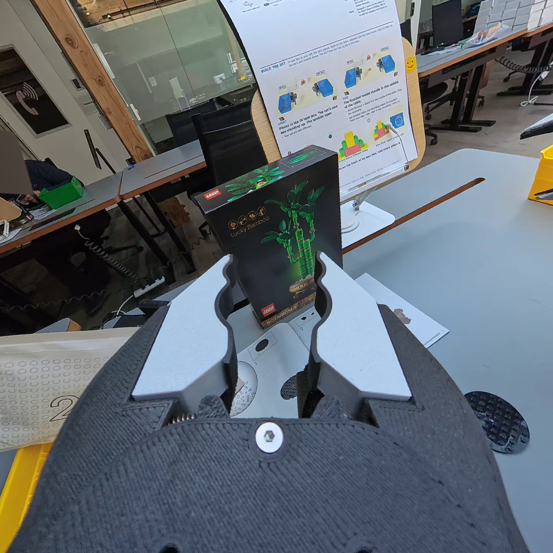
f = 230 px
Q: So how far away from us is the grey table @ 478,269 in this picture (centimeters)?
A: 42.9 centimeters.
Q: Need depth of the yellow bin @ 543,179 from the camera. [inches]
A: 18.9 inches.
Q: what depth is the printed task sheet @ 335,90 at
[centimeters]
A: 41.2 centimeters.
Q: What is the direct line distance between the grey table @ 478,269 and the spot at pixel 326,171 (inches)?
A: 13.9 inches.
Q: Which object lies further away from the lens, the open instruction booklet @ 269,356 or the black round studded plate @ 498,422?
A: The open instruction booklet.
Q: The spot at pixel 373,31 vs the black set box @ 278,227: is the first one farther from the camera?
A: Yes.
